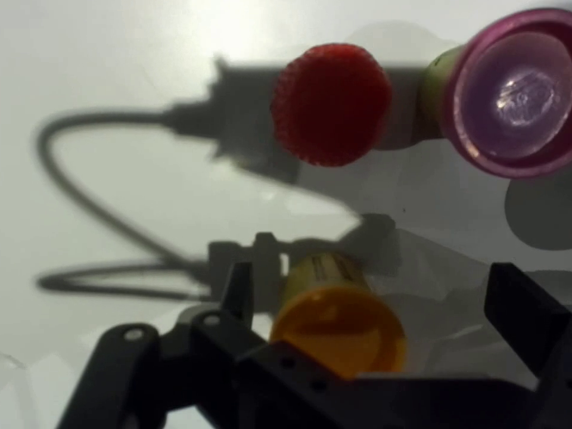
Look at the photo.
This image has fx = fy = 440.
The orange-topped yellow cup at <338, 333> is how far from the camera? 0.161 m
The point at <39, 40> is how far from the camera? 0.180 m
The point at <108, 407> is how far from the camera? 0.084 m
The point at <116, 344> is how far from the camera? 0.103 m
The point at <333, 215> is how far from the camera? 0.202 m
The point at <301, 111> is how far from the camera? 0.153 m
